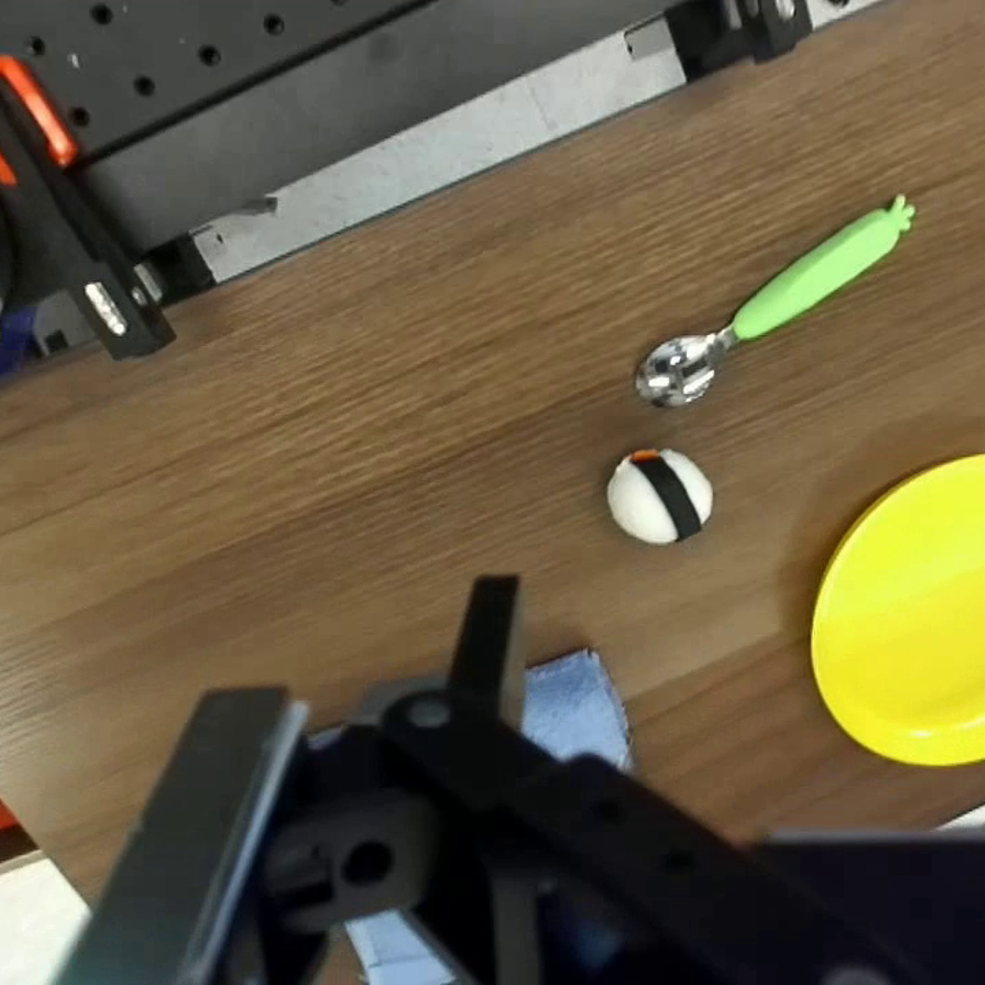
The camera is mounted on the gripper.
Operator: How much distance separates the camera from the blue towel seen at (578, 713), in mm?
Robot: 490 millimeters
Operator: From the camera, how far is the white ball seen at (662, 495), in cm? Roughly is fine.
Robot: 45 centimeters
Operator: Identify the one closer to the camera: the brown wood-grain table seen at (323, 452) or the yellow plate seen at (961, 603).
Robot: the brown wood-grain table
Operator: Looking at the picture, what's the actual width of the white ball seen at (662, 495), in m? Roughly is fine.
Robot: 0.05 meters
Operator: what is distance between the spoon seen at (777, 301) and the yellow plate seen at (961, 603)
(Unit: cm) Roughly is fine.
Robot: 20 centimeters
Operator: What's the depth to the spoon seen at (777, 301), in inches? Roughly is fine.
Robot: 18 inches
